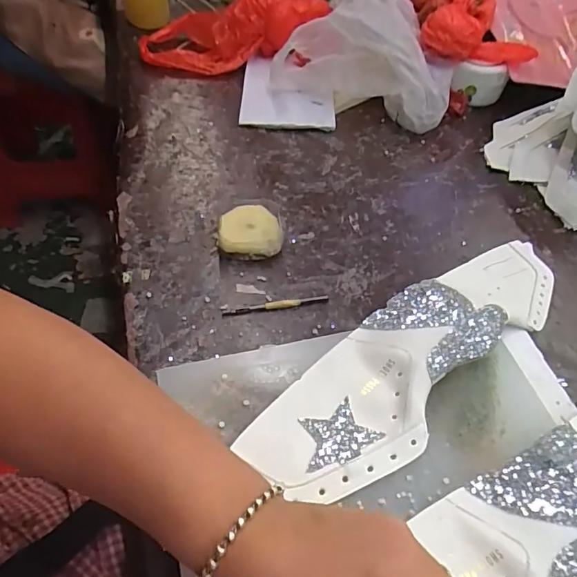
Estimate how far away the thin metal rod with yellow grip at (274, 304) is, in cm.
44.4
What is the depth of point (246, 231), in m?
0.47
